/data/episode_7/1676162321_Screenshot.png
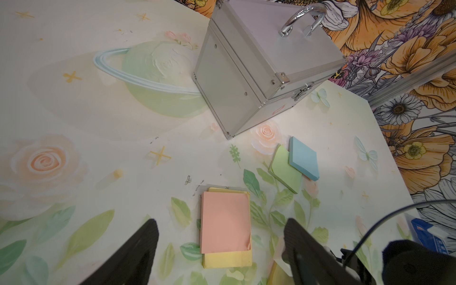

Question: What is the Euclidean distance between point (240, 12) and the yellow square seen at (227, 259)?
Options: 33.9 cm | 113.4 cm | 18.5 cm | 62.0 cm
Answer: 33.9 cm

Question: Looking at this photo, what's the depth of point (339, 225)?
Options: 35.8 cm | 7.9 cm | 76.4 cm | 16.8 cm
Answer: 35.8 cm

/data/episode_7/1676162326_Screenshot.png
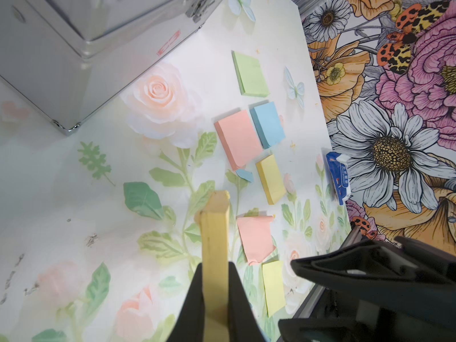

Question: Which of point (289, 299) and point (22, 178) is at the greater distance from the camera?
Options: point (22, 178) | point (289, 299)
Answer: point (289, 299)

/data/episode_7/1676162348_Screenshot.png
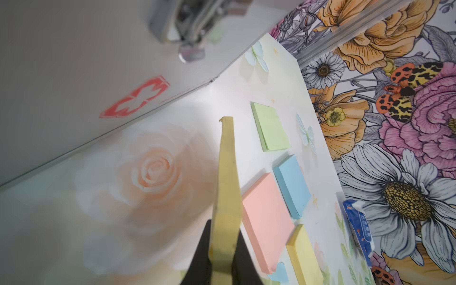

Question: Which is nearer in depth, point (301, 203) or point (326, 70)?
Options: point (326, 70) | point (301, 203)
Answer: point (301, 203)

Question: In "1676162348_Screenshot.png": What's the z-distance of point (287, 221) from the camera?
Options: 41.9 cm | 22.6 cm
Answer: 22.6 cm

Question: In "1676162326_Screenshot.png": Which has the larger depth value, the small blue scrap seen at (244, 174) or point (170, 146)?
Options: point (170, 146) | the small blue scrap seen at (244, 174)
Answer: the small blue scrap seen at (244, 174)

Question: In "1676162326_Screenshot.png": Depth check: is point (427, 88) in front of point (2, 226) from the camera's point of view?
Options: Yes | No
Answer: No

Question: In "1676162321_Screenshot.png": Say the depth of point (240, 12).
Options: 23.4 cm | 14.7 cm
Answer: 23.4 cm

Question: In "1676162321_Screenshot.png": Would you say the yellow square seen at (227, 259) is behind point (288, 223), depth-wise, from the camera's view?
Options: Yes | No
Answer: Yes

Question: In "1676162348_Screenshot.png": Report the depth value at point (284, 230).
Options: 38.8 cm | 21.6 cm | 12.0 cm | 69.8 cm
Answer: 21.6 cm

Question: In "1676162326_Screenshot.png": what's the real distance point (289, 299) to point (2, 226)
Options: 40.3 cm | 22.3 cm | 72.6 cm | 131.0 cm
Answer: 40.3 cm

